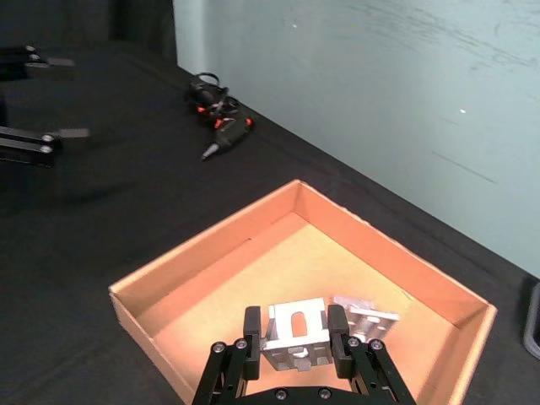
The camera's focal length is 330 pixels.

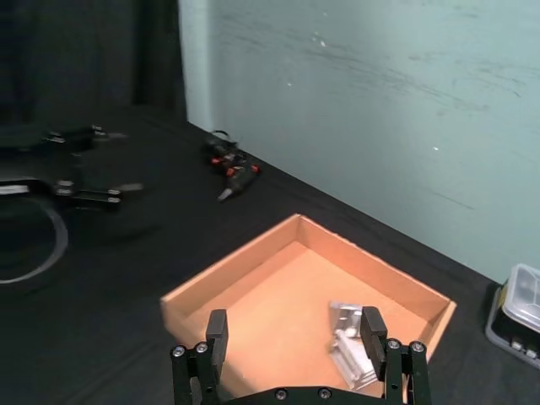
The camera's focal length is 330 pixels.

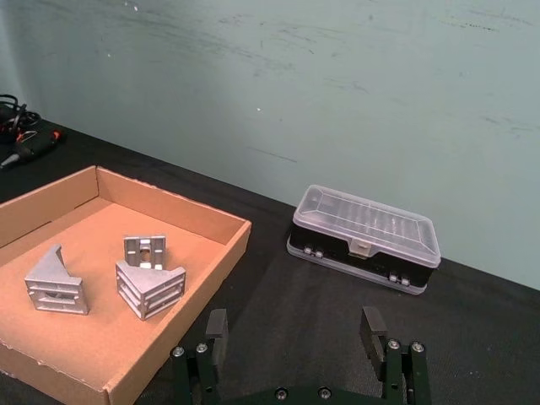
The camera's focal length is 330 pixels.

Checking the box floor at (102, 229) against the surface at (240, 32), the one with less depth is the box floor at (102, 229).
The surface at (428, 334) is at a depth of 31.1 cm.
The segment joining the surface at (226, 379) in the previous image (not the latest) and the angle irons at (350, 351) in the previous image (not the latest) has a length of 10.4 cm.
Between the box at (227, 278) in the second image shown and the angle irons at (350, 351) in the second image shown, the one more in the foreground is the angle irons.
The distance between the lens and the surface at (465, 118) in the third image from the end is 56.9 cm.
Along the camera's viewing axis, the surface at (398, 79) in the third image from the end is 62.2 cm out.
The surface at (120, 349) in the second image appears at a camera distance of 29.2 cm.
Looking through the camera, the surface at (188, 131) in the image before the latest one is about 69.6 cm away.
